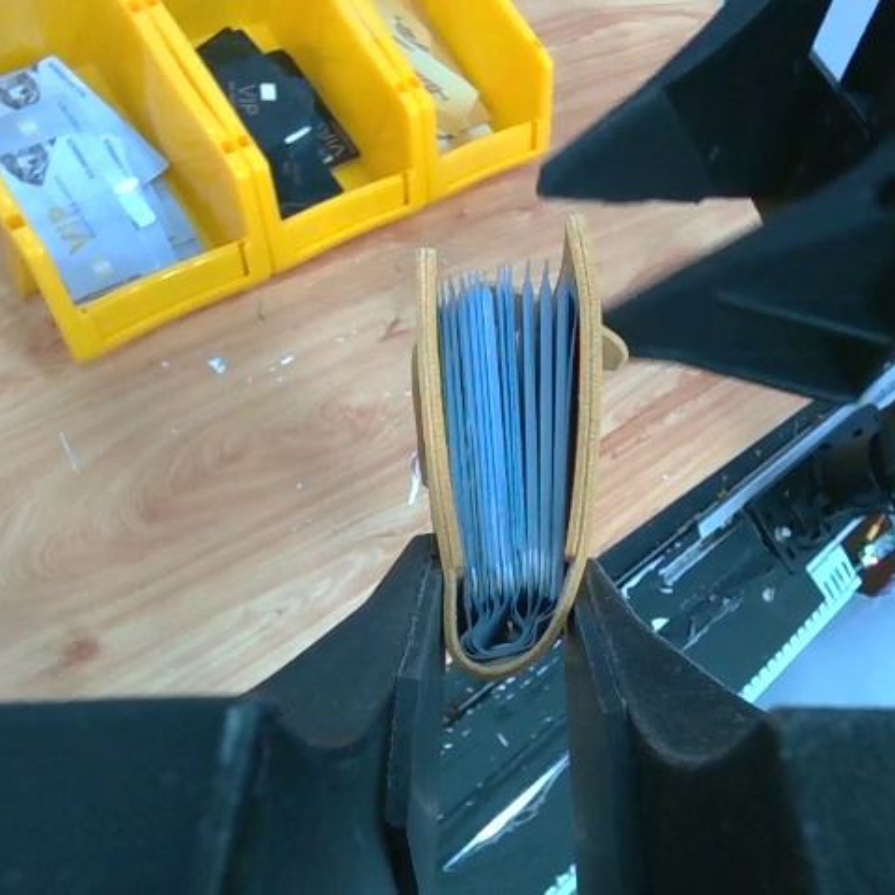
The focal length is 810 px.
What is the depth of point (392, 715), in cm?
7.4
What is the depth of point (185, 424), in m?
0.455
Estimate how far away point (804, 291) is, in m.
0.205
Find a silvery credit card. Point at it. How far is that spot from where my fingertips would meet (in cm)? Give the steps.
Where the fingertips would meet: pixel (515, 556), depth: about 14.9 cm
Silvery credit card: pixel (62, 172), depth: about 43.1 cm
Ahead = object depth - fingertip depth = 43.1 - 14.9 = 28.2 cm
Right of the fingertips: about -24.6 cm
Down from the fingertips: about -17.2 cm
Distance = sqrt(ahead^2 + right^2 + down^2) = sqrt(28.2^2 + (-24.6)^2 + (-17.2)^2) = 41.2 cm
